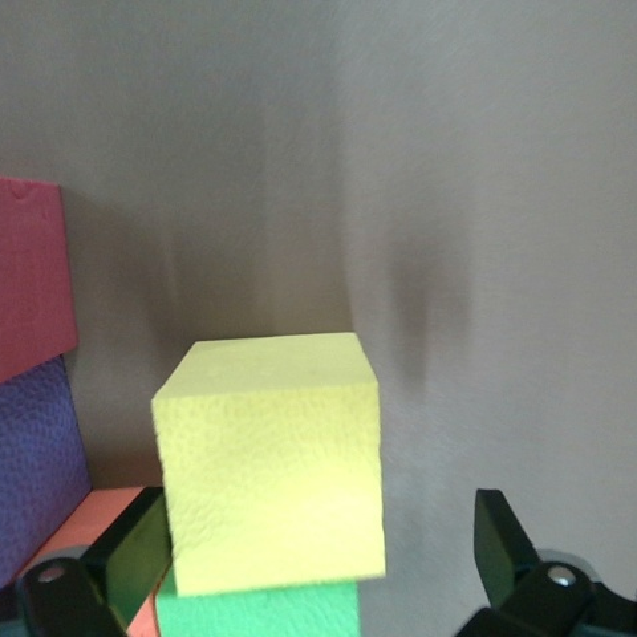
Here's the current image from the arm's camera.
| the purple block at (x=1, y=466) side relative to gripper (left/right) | Left |
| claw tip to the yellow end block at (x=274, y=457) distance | 0.04 meters |
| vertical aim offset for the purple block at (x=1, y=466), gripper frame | Up: 0.02 meters |
